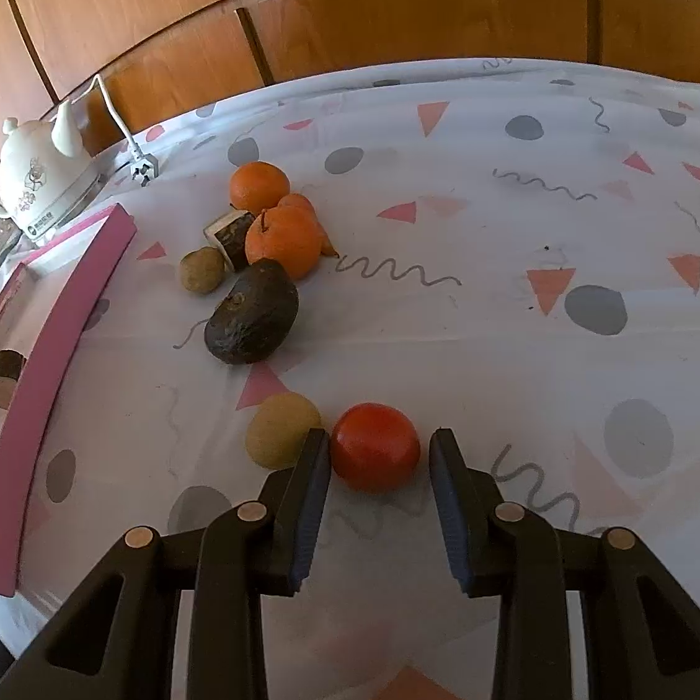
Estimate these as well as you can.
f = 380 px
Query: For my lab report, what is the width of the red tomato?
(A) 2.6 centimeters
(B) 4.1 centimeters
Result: A
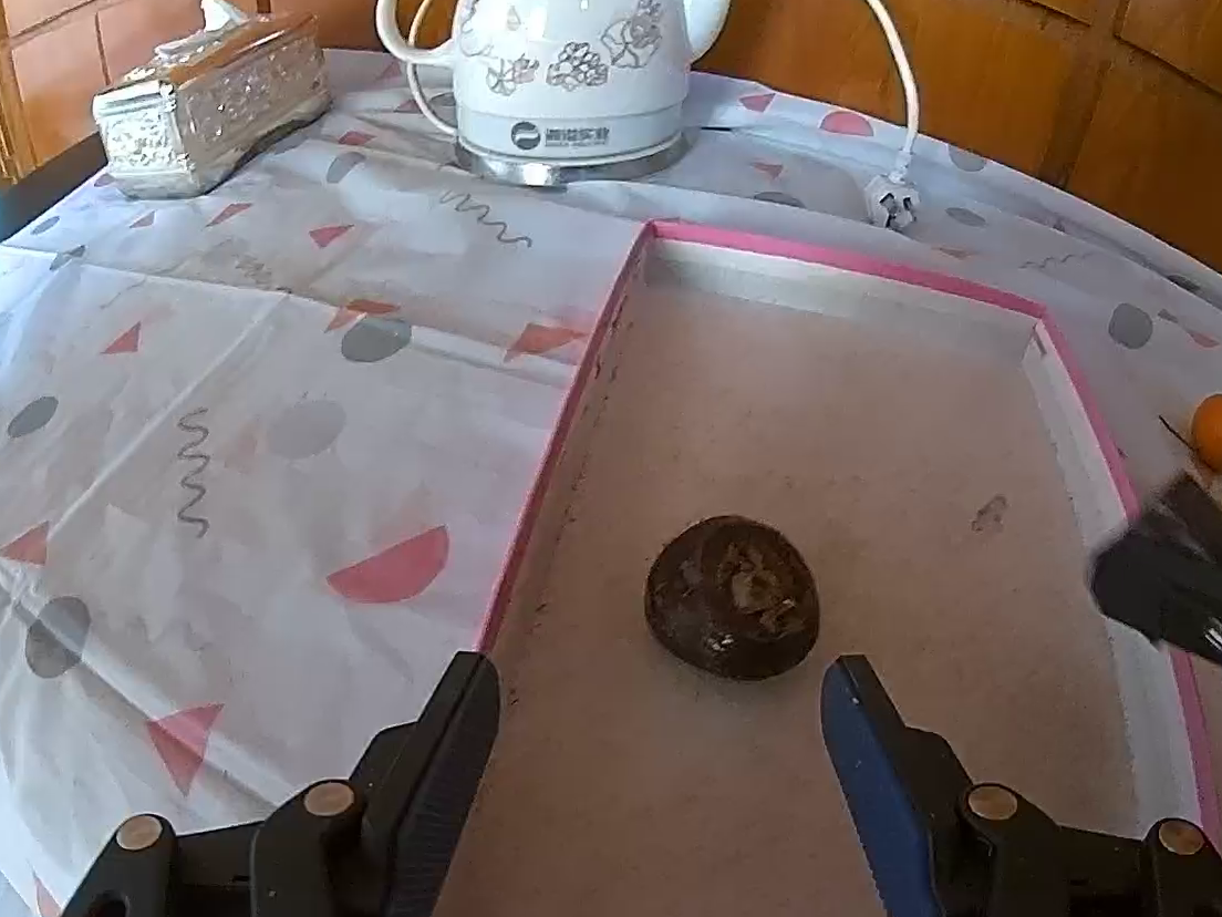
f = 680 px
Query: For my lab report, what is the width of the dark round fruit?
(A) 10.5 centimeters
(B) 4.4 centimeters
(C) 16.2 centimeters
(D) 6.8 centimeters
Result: B
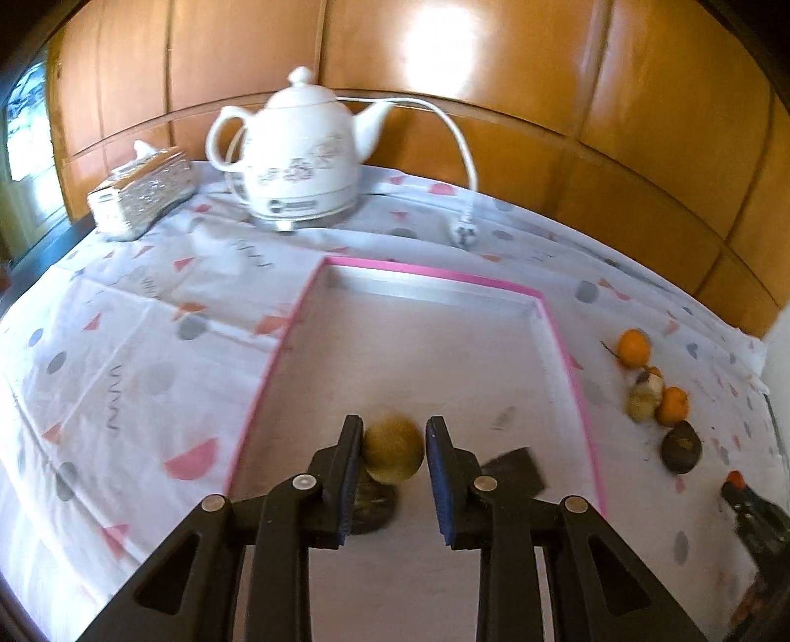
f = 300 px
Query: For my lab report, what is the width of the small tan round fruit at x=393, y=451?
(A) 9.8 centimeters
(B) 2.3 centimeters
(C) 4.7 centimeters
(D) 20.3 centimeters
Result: B
